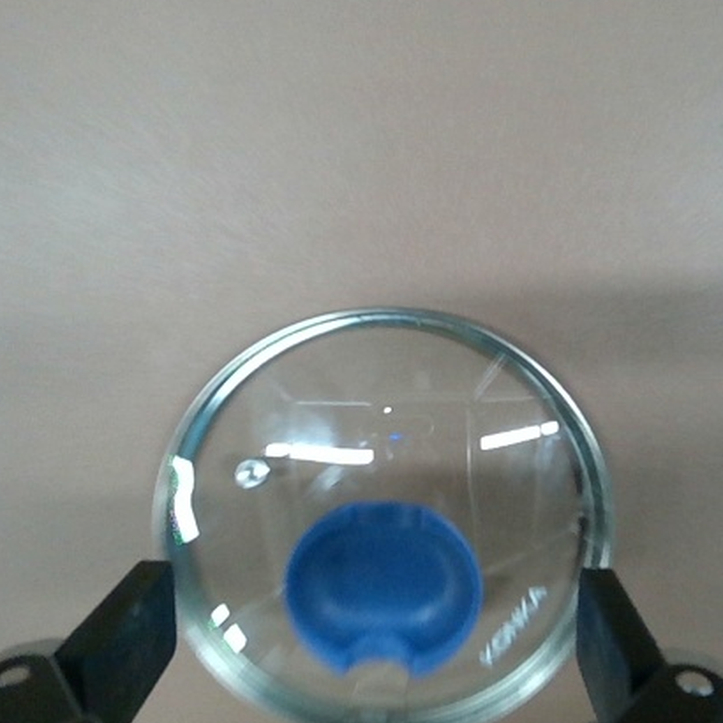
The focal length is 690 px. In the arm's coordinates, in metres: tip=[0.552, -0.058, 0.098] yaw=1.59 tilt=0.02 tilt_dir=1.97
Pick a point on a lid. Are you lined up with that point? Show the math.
Lid: at (385, 489)
Going straight down, the gripper lands at: (383, 541)
Offset right in the image ≈ -0.002 m
Offset up in the image ≈ -0.001 m
Image right, in the arm's axes = (cos(yaw), sin(yaw)) = (cos(1.59), sin(1.59)) = (-0.019, 1.000)
Image up, in the arm's axes = (-sin(yaw), cos(yaw)) = (-1.000, -0.019)
Move = offset right × image right + offset up × image up = -0.002 × (-0.019, 1.000) + (-0.001) × (-1.000, -0.019) = (0.001, -0.002) m
Goal = tip + move = (0.552, -0.058) + (0.001, -0.002) = (0.553, -0.060) m
Distance to move = √(0.001² + (-0.002)²) = 0.002 m
Lined up (within 0.02 m)? 0.002 < 0.02, so yes
